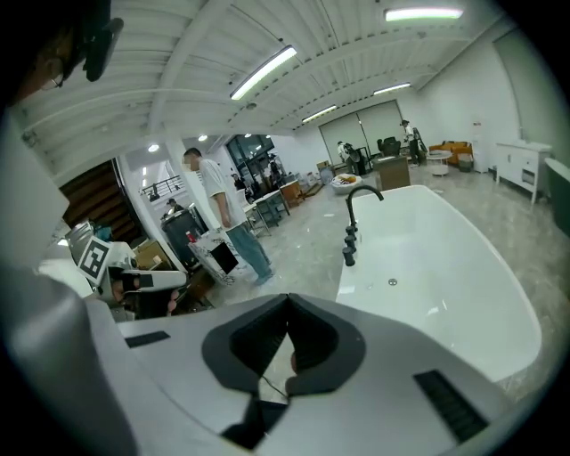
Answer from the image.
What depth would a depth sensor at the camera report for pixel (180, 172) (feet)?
6.0 feet
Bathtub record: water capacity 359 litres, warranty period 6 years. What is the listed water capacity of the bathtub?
359 litres
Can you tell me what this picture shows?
It's a wide fisheye view over a dark-jawed gripper in a large, bright room with a white bathtub on the right, people standing in the background, and assorted furniture and equipment around.
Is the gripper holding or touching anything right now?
No, the gripper doesn't appear to be holding anything.
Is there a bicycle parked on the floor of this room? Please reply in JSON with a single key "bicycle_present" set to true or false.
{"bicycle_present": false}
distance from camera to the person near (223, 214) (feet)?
4.1 feet
